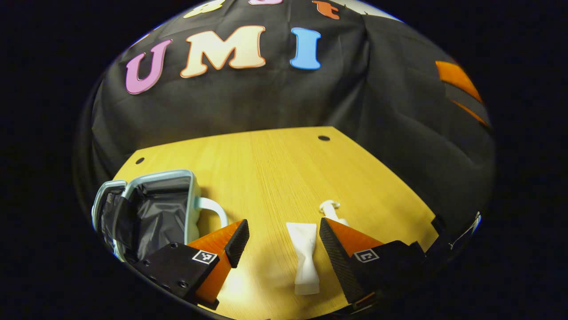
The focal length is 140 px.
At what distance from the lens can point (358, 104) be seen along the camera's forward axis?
0.666m

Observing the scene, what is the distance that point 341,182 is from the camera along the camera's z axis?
36.3 centimetres

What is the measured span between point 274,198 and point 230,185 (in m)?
0.121

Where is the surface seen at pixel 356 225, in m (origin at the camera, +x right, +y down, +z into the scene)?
(0.155, 0.152, 0.247)

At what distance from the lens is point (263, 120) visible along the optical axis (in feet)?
2.077

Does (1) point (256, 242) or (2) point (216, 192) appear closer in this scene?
(1) point (256, 242)

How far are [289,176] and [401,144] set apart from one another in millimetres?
788

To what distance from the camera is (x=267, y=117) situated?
0.629m

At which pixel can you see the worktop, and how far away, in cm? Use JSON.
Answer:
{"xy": [275, 169], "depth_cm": 40.4}

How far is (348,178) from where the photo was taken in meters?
0.374

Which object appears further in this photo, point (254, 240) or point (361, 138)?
point (361, 138)

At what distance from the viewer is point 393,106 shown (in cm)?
57.3

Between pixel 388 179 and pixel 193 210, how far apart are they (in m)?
0.526

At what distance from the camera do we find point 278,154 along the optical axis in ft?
1.546

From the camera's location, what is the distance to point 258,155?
0.461 m

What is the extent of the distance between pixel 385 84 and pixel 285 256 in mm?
948

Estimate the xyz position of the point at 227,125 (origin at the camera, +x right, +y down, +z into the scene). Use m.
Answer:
(-0.254, -0.190, 0.587)

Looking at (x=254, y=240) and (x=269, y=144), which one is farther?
(x=269, y=144)
